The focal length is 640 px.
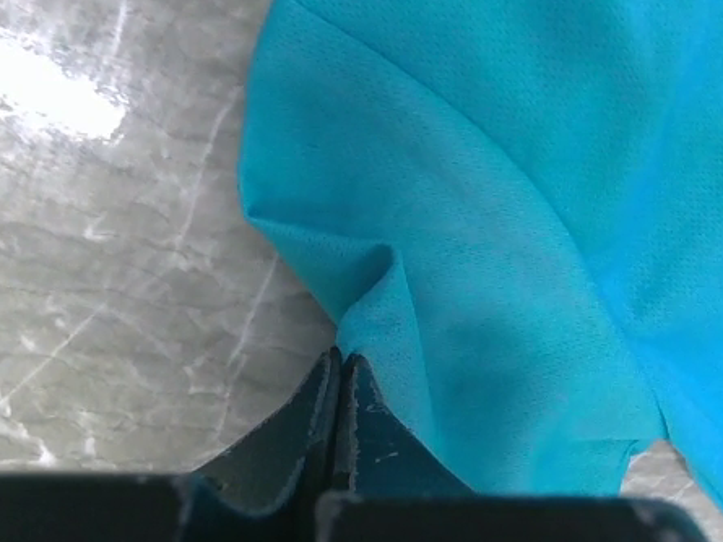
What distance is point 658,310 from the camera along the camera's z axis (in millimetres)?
179

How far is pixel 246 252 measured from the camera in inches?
6.10

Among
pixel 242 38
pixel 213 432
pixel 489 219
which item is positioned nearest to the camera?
pixel 242 38

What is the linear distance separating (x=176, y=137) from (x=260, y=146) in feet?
0.06

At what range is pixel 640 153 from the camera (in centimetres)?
15.8

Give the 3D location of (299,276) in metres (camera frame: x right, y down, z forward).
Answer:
(-0.015, 0.001, 0.158)

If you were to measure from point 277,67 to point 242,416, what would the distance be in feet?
0.31

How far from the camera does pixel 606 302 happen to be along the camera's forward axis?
0.18 m

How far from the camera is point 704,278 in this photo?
176mm

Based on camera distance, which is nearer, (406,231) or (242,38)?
(242,38)

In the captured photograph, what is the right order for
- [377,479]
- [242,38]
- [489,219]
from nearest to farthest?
1. [377,479]
2. [242,38]
3. [489,219]

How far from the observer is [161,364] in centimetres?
16.4

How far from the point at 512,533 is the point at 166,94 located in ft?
0.41

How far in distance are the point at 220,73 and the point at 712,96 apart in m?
0.12

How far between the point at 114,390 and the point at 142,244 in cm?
4.3

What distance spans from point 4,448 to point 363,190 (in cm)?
11.7

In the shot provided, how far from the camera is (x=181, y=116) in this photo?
138 millimetres

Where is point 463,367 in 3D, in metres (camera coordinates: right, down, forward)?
(0.028, 0.027, 0.175)

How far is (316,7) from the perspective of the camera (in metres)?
0.13

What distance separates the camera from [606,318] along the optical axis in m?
0.17

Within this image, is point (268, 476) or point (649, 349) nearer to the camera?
point (268, 476)

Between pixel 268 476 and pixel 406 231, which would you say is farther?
pixel 406 231

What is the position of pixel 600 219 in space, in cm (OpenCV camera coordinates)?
(6.2, -1.3, 16.6)
